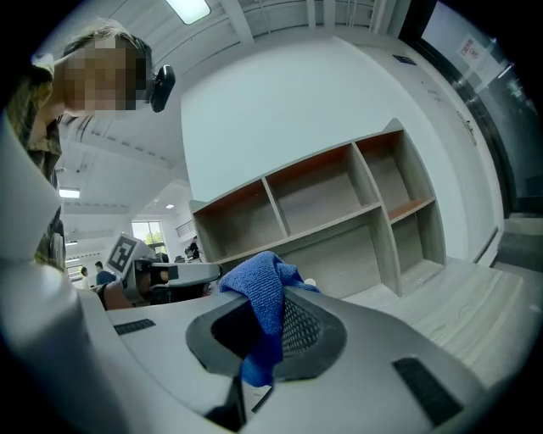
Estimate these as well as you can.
1. How far is pixel column 181, row 200 to the cloth at pixel column 259, row 292? Use inches. Round it. Answer in a sentence.
The direct distance between pixel column 181, row 200 and the cloth at pixel column 259, row 292 works out to 156 inches.
2. Are the camera and the cloth at pixel column 259, row 292 more than 2 inches apart? (Y/N)
Y
3. Of pixel column 206, row 125 and pixel column 260, row 276, is the latter farther from the camera? (Y/N)
N
4. is pixel column 385, row 172 closer than 40 inches to the camera
(Y/N)
Y
5. In this picture, how far from the camera is pixel column 232, row 160? Use inches. Round it. Answer in a sentence.
In camera coordinates, pixel column 232, row 160 has a depth of 22 inches.
6. From the camera, how far is pixel column 181, row 200? Use inches. Round it. Answer in a sentence.
The camera is separated from pixel column 181, row 200 by 122 inches.
7. From the camera, how far is pixel column 367, row 137? Use inches. Round it. Answer in a sentence.
The camera sees pixel column 367, row 137 at a depth of 13 inches.
